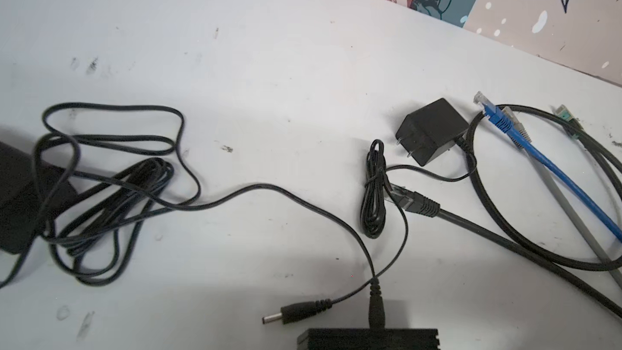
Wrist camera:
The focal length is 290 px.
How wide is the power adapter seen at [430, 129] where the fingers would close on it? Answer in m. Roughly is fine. 0.04
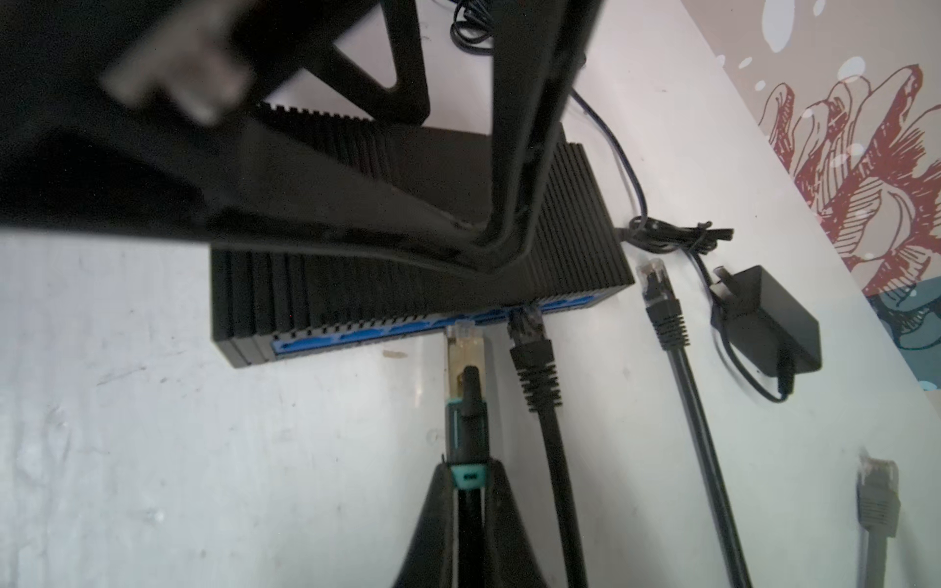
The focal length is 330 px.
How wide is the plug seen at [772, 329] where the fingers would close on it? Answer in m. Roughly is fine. 0.04
